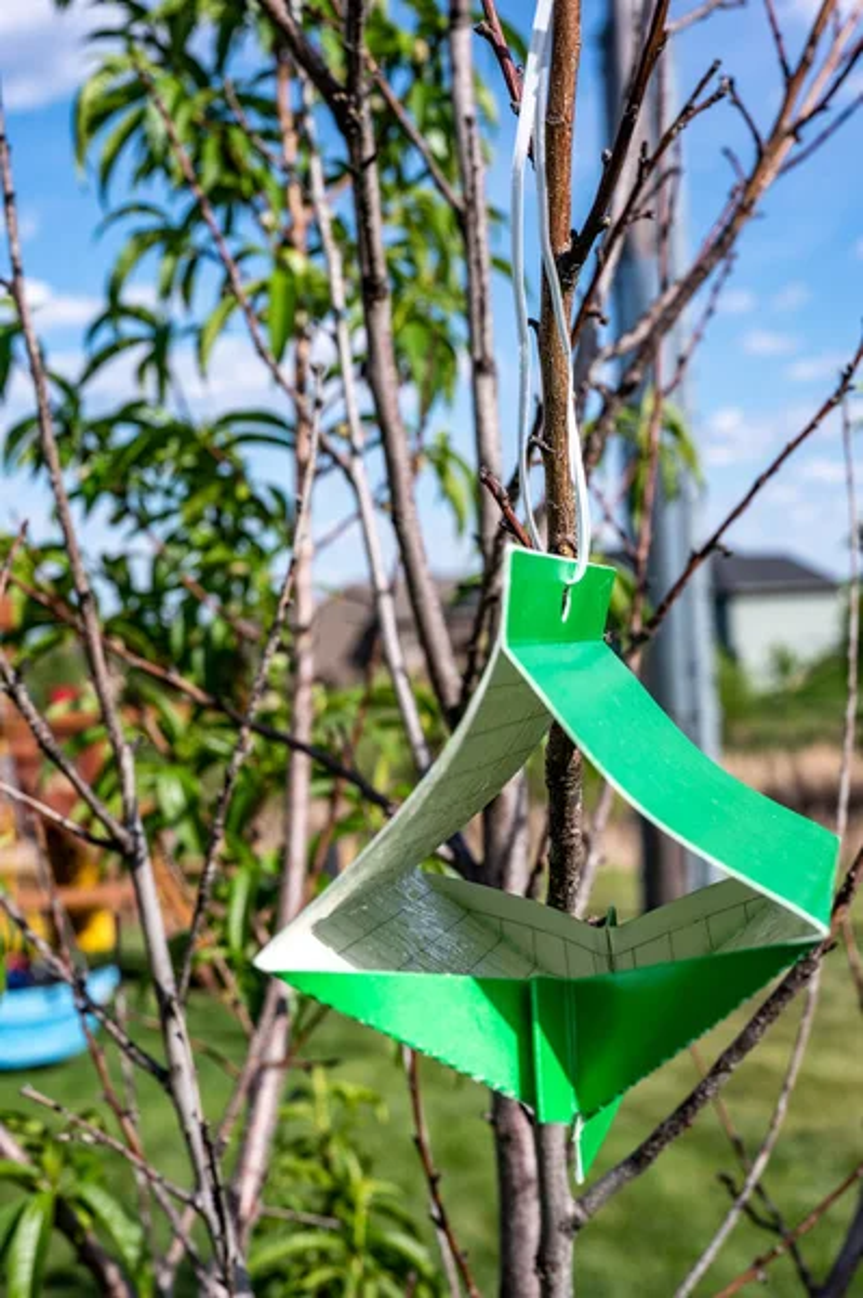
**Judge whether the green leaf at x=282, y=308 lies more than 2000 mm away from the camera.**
Nope.

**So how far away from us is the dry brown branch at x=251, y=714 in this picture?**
87.6 cm.

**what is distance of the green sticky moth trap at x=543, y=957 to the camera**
70.1 cm.

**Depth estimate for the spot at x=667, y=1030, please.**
65.1 cm.

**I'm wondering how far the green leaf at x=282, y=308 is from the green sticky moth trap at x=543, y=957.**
60.9 cm.

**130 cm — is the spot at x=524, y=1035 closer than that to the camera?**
Yep.

